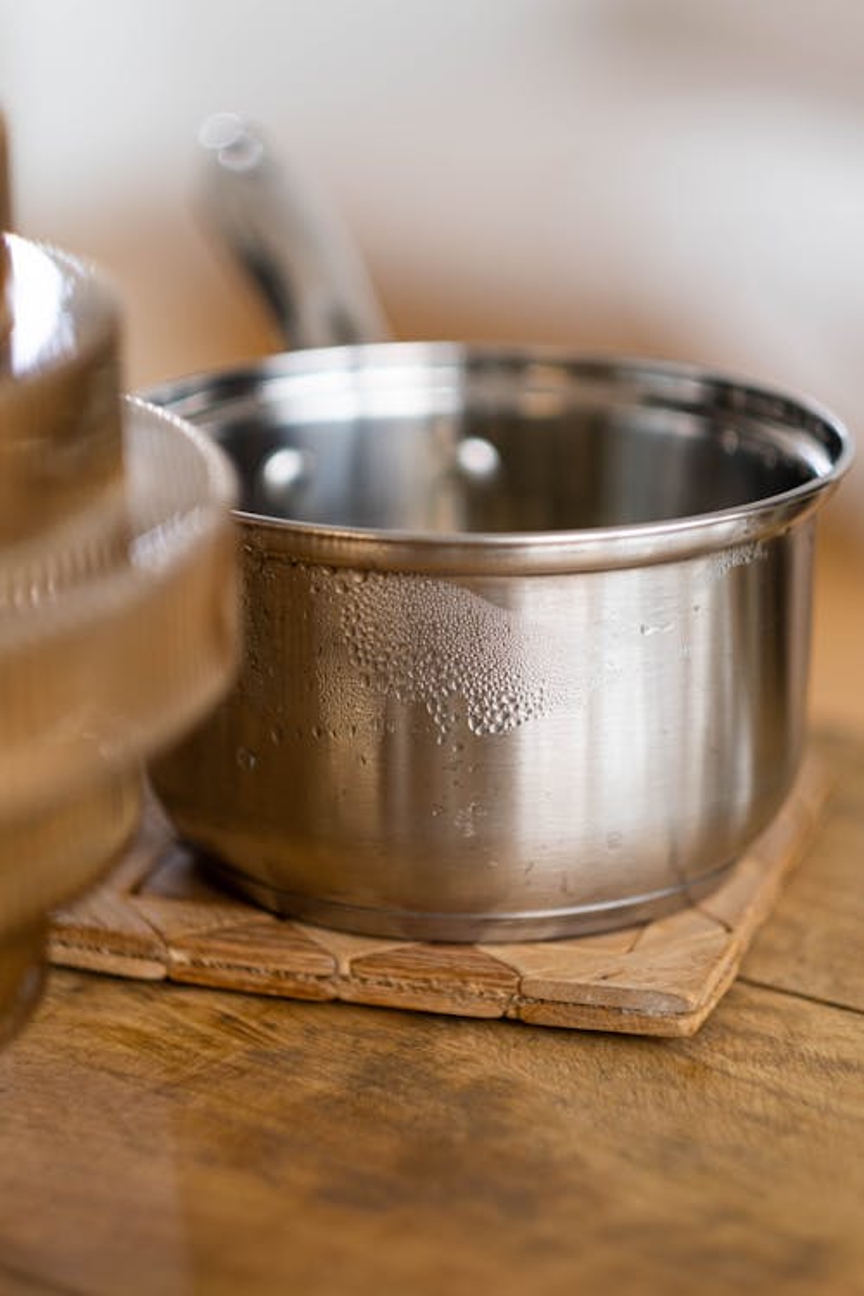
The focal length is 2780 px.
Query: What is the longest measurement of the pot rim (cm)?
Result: Approximately 16.0 centimetres.
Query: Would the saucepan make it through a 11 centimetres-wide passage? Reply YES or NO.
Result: NO
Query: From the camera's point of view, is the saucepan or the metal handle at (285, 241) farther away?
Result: That would be the metal handle.
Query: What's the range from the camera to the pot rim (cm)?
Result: That's 59.9 centimetres.
